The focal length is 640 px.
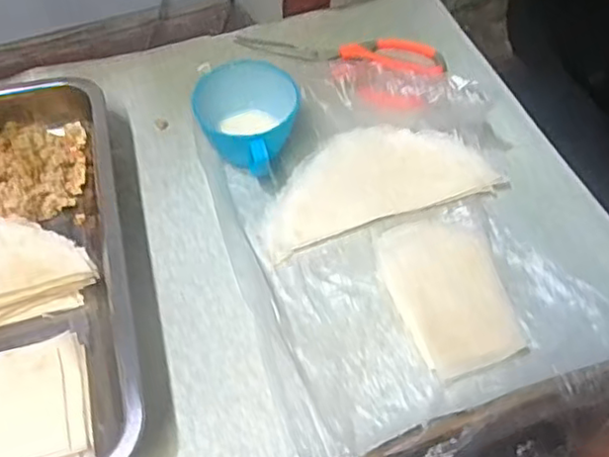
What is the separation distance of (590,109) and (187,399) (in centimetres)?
118.4

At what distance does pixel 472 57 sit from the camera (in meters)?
0.62

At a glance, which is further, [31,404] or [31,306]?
[31,306]

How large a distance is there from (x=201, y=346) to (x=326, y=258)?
118 millimetres

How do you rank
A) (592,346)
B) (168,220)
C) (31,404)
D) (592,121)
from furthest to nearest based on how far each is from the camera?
1. (592,121)
2. (168,220)
3. (592,346)
4. (31,404)

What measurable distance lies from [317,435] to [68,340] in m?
0.18

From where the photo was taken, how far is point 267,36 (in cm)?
65.1

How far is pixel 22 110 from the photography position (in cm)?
56.7

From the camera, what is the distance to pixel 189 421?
43.2cm

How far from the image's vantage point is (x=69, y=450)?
40.0 centimetres

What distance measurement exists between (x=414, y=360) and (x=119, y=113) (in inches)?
13.52

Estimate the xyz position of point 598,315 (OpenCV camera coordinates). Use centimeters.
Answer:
(21.6, 6.3, 47.1)

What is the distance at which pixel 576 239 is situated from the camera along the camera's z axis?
0.52 m

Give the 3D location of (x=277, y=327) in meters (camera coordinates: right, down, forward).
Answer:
(-0.020, 0.072, 0.464)

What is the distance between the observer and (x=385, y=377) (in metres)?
0.45

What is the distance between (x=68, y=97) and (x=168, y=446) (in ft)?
1.03

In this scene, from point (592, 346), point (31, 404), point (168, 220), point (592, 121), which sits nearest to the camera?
point (31, 404)

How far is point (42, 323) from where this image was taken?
466 mm

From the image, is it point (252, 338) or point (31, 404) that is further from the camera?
point (252, 338)

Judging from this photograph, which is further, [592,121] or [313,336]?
[592,121]

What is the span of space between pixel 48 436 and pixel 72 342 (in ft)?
0.21

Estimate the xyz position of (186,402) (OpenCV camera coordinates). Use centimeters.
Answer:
(-8.1, 11.9, 44.1)

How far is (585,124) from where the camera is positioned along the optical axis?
135.8 cm
